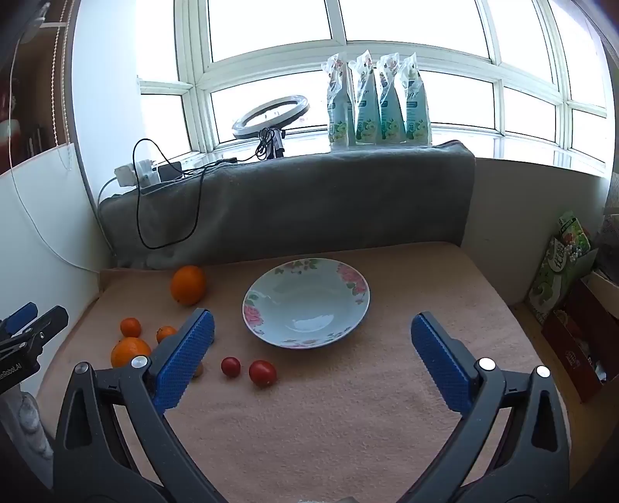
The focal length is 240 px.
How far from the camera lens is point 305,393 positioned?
0.22 metres

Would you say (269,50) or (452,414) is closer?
(452,414)

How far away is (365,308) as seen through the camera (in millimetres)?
291

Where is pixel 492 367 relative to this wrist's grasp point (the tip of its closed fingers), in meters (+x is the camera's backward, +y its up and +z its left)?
(0.073, -0.006, -0.062)

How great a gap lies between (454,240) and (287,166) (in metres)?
0.35

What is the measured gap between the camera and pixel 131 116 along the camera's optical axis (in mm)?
509

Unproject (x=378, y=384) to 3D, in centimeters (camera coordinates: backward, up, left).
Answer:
(-22.0, -15.2, -7.3)

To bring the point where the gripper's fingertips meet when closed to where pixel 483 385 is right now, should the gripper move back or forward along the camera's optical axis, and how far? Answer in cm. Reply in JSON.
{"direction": "back", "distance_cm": 7.9}

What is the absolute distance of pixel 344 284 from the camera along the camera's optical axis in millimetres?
354

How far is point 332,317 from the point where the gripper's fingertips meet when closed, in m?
0.20

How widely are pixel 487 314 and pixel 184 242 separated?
1.765 ft

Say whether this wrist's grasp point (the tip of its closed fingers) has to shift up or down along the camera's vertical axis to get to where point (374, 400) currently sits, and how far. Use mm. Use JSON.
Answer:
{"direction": "down", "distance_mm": 126}

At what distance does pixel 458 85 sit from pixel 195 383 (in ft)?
4.94

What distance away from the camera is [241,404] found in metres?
0.22

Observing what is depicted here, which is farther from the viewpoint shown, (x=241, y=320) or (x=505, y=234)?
(x=505, y=234)

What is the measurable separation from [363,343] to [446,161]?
317 mm

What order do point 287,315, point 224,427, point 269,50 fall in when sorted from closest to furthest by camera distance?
point 224,427
point 287,315
point 269,50

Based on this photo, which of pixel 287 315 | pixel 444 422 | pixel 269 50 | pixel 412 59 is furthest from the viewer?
pixel 269 50

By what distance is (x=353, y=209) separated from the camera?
395 millimetres

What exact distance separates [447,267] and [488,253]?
0.616 feet

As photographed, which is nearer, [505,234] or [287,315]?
[287,315]

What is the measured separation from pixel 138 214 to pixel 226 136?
847mm

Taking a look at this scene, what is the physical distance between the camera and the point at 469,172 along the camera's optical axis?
0.34 metres

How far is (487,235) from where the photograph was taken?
0.42 metres

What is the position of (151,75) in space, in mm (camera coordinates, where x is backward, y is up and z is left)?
(-628, 702, 662)

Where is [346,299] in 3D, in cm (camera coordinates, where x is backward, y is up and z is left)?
(-33.2, -7.9, -5.1)

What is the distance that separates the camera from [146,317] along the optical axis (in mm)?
353
